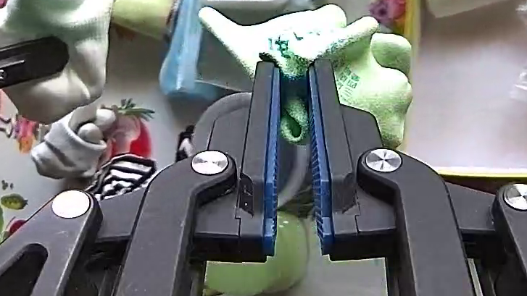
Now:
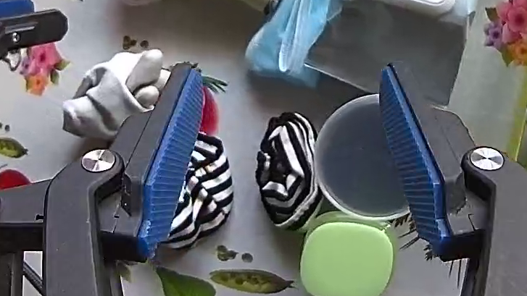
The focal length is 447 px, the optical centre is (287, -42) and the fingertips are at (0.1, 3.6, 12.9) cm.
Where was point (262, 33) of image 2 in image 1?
[167, 60]
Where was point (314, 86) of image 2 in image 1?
[214, 98]
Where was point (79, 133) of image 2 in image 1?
[50, 175]
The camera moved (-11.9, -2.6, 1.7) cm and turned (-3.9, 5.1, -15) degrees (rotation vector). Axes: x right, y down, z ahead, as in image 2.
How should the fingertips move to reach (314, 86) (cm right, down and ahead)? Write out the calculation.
Same point in image 1: (214, 98)
Lens distortion: small
With the camera's turn undone = (214, 98) rotated by (3.9, -5.1, 15) degrees = (144, 39)
Parallax in x = 144 - 314 = -170 px
Pixels from centre = 144 - 287 = -143 px
Depth = (focal length * move right - pixels from centre * move ahead) / parallax = (447 * (-11.9) - (-143) * 1.7) / (-170) = (-5319.3 - (-243.1)) / (-170) = -5076.2 / (-170) = 29.9 cm
Right of the camera ≈ 1.9 cm
Down from the camera ≈ 8.8 cm
Offset = (right, down, depth) - fingertips = (1.9, 8.8, 29.9) - (0.1, 3.6, 12.9) = (1.8, 5.2, 17.0) cm
Is that point where the fingertips would close? no
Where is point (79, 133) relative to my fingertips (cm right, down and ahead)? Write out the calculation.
Same point in image 1: (50, 175)
Lens distortion: too large to triangulate
Depth ≈ 27.7 cm
Right of the camera ≈ -14.9 cm
Down from the camera ≈ 12.5 cm
Offset = (right, down, depth) - fingertips = (-14.9, 12.5, 27.7) - (0.1, 3.6, 12.9) = (-15.0, 8.9, 14.8) cm
Is that point where the fingertips would close? no
